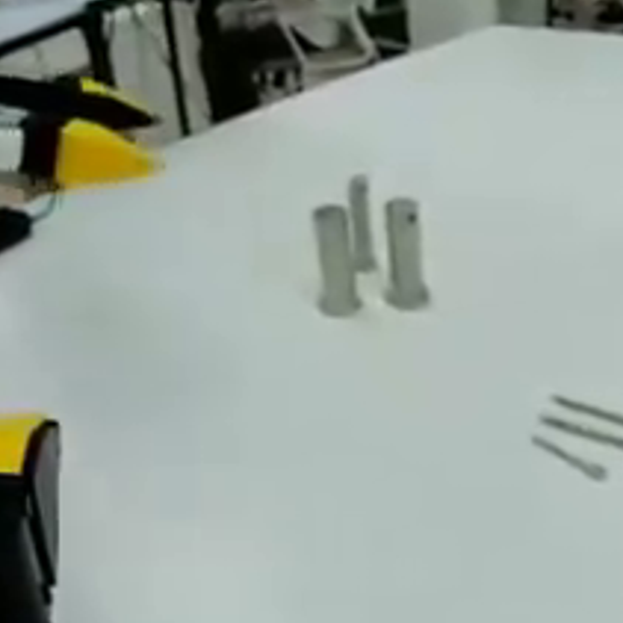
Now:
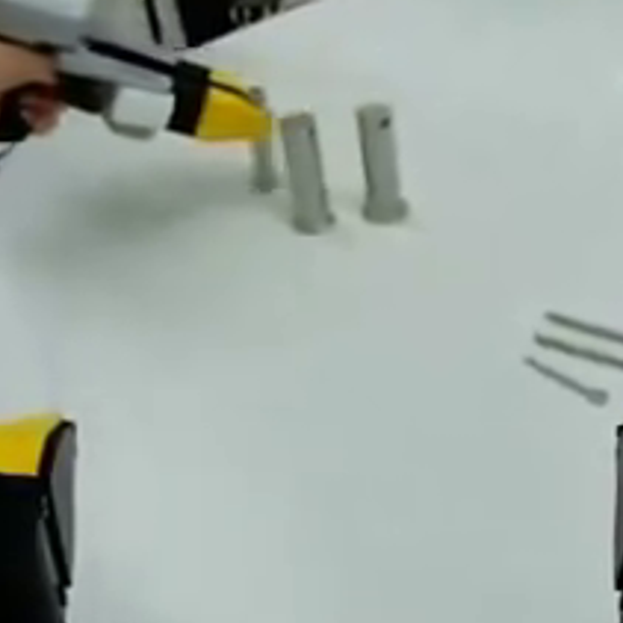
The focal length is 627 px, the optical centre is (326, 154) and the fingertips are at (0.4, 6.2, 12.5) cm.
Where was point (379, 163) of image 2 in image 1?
[404, 254]
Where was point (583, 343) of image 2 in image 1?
[586, 424]
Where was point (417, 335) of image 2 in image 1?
[433, 414]
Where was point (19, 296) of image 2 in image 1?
[56, 359]
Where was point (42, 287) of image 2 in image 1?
[78, 352]
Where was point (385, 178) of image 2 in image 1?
[409, 267]
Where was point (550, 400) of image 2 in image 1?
[553, 479]
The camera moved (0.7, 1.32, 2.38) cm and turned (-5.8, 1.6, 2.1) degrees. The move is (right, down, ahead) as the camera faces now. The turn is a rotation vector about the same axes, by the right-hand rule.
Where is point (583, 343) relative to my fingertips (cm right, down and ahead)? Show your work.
Same point in image 1: (586, 424)
Lens distortion: too large to triangulate
Depth ≈ 23.9 cm
Right of the camera ≈ 10.8 cm
Down from the camera ≈ 7.9 cm
Offset = (right, down, depth) - fingertips = (10.8, 7.9, 23.9) - (0.4, 6.2, 12.5) = (10.4, 1.7, 11.4) cm
Between the fingers? no
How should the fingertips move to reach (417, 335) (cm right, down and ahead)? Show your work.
Same point in image 1: (433, 414)
Lens distortion: too large to triangulate
Depth ≈ 26.1 cm
Right of the camera ≈ 4.0 cm
Down from the camera ≈ 7.8 cm
Offset = (right, down, depth) - fingertips = (4.0, 7.8, 26.1) - (0.4, 6.2, 12.5) = (3.6, 1.6, 13.6) cm
Between the fingers? no
